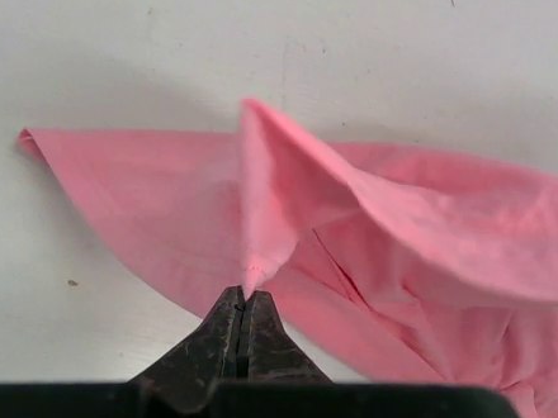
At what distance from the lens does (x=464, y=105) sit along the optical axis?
18.33 inches

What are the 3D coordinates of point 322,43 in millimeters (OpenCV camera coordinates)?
(36, -137, 426)

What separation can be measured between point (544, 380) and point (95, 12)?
488 mm

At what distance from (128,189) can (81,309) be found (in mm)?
93

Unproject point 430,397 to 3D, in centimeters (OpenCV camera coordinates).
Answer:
(1.0, 1.3, 3.4)

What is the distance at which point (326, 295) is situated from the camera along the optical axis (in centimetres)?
39.1

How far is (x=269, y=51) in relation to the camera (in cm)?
41.0

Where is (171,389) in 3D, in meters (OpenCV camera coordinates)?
(-0.017, 0.028, 0.075)

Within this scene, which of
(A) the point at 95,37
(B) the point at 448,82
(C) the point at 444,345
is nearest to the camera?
(A) the point at 95,37

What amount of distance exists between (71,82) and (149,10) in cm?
8.1

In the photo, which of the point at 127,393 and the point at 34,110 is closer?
the point at 127,393

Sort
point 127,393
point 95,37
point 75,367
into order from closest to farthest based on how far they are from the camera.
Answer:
point 127,393
point 75,367
point 95,37

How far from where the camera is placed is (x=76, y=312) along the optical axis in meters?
0.35

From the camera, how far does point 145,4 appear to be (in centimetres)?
38.2

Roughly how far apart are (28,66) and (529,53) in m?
0.44

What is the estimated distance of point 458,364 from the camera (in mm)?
426

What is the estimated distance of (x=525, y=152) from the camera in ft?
1.59

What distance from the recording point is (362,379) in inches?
16.07

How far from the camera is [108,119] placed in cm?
36.6

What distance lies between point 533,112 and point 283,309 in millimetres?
314

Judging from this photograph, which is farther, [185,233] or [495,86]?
[495,86]

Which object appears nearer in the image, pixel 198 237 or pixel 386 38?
pixel 198 237

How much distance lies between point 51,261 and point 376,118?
0.28 metres
